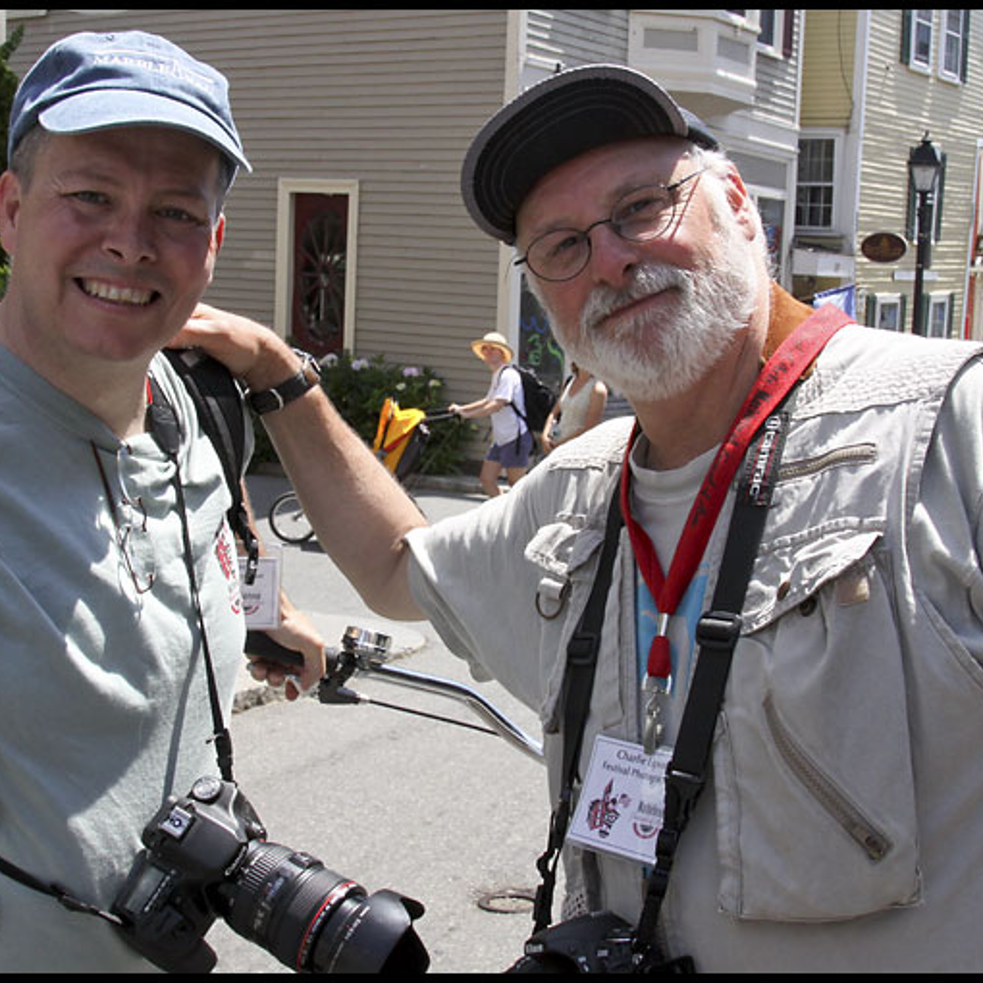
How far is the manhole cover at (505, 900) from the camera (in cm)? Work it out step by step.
Endpoints: (475, 900), (534, 900)
Physical span ≈ 20.6 cm
Span in pixels = 534 − 475 = 59 px
Focal length ≈ 1280 px
Depth = focal length × physical span ÷ span in pixels = 1280 × 20.6 ÷ 59 = 446.9 cm
